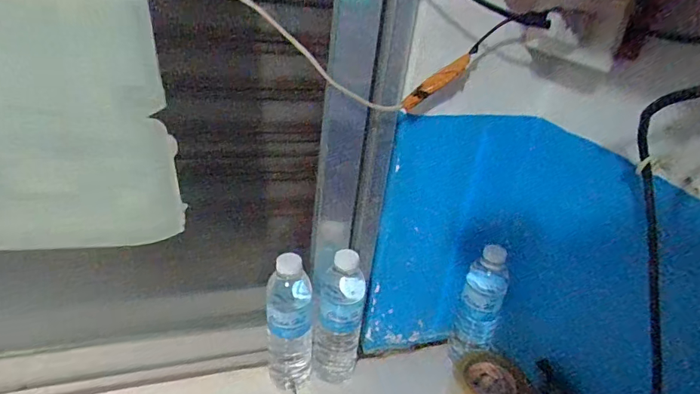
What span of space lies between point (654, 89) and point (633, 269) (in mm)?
179

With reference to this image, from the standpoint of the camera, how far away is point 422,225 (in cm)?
65.1

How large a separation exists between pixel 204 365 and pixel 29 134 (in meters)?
0.370

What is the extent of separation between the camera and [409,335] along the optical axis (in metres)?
0.722

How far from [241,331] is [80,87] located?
1.196ft

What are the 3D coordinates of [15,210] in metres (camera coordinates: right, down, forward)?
(-0.359, 0.015, 0.488)

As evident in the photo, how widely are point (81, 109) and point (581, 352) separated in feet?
2.039

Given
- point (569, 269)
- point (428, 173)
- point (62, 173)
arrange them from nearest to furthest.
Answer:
point (62, 173), point (569, 269), point (428, 173)

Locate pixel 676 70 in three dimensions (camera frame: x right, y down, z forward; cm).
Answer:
(28.7, -11.1, 39.9)

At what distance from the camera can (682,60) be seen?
0.392 m

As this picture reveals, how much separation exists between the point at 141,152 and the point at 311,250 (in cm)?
24.6

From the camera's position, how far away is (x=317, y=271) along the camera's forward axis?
0.615 m

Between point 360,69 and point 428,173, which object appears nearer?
point 360,69

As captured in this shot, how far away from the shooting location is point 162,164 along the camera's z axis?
505 mm

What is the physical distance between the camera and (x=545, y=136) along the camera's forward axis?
0.552 m

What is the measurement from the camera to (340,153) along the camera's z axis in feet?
1.825

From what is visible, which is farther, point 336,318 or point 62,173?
point 336,318

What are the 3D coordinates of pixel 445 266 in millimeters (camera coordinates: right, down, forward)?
(142, 104, 677)

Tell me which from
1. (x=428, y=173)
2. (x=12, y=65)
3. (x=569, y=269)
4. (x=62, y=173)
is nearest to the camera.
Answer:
(x=12, y=65)

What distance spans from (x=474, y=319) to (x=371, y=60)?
407mm

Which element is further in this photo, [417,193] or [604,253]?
[417,193]

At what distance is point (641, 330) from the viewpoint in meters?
0.454

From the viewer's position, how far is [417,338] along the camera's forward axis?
28.50 inches
